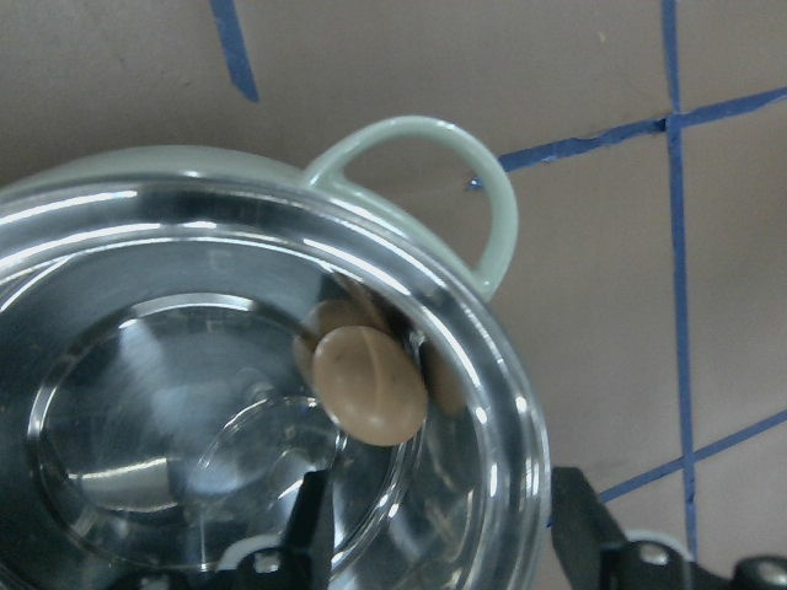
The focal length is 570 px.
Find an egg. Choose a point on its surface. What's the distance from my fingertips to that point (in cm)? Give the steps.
Where the fingertips would meet: at (440, 501), depth ≈ 16.0 cm
Egg: at (370, 387), depth ≈ 24.4 cm
Ahead = object depth − fingertip depth = 24.4 − 16.0 = 8.4 cm
Right of the fingertips ≈ -2.4 cm
Down from the fingertips ≈ -1.8 cm
Straight-line distance = √(ahead² + right² + down²) = √(8.4² + (-2.4)² + (-1.8)²) = 8.9 cm
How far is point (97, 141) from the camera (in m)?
0.255
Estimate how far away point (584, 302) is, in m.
0.361
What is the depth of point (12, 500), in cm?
22.8
